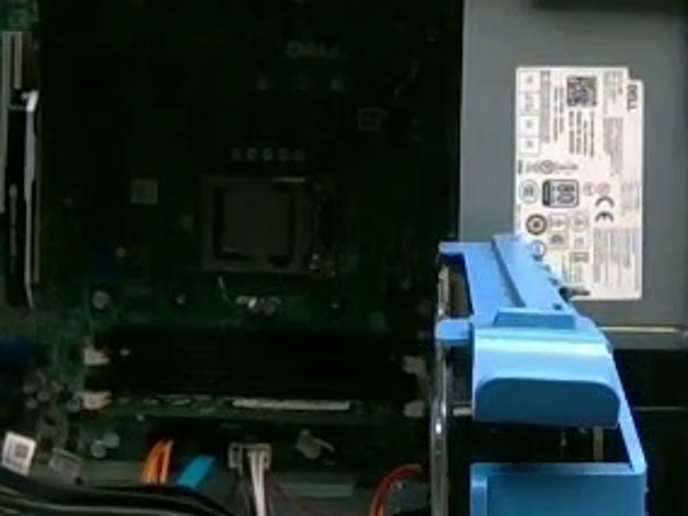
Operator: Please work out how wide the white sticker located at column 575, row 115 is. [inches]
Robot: 1.6 inches
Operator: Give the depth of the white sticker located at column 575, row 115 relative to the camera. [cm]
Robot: 31.9 centimeters
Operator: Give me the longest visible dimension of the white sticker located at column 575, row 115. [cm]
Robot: 7.3 centimeters
